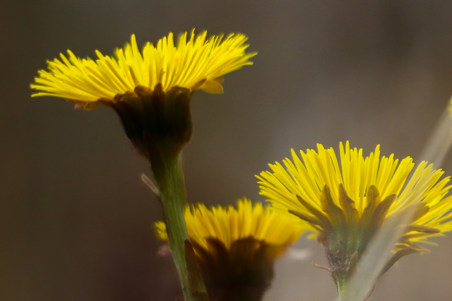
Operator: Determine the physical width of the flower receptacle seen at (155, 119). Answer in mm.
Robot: 9 millimetres
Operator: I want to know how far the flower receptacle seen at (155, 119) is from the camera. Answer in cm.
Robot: 5.5 centimetres
